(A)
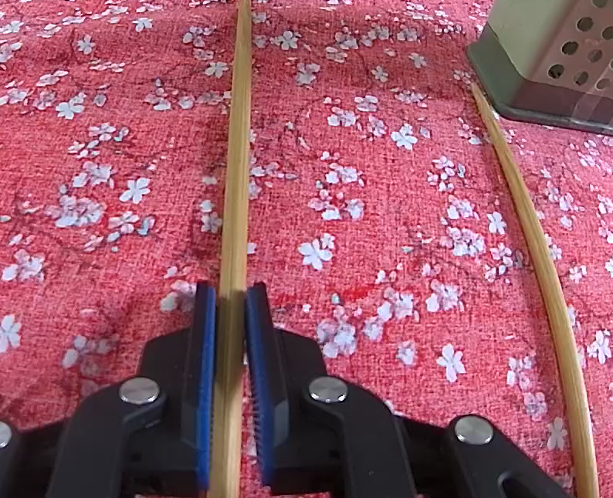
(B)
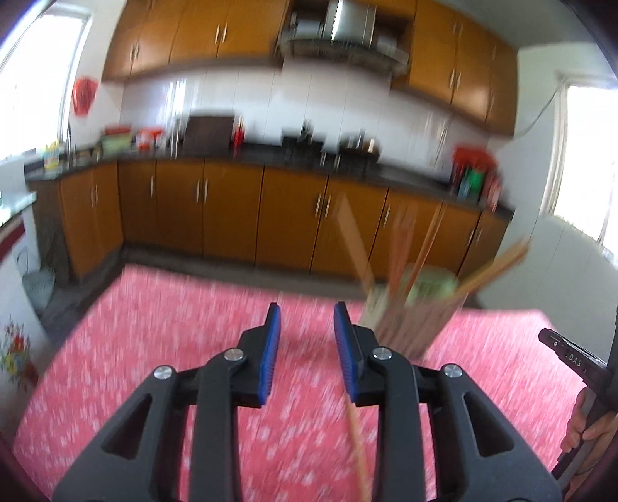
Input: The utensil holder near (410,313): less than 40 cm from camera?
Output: Yes.
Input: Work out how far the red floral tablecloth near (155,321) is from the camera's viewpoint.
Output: Estimated at 31.8 cm.
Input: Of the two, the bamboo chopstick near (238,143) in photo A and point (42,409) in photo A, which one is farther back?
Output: The bamboo chopstick near (238,143) in photo A, by depth.
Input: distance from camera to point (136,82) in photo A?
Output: Point (136,82) in photo A sits about 17.0 cm away.
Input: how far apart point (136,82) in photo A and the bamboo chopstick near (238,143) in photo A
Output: Approximately 5.4 cm.
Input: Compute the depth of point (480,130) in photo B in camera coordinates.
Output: It's roughly 157.8 cm from the lens.
